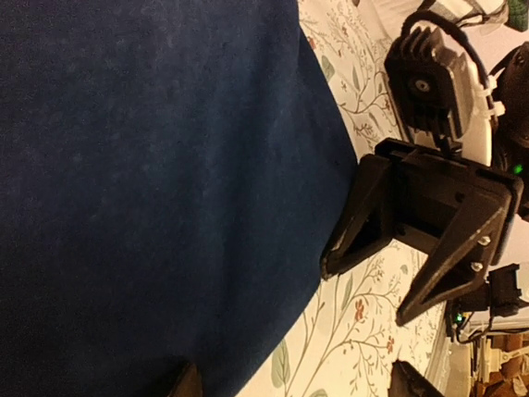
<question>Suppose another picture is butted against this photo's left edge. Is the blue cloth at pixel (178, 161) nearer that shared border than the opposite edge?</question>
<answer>Yes</answer>
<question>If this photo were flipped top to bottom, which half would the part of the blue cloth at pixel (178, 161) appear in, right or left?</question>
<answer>Left</answer>
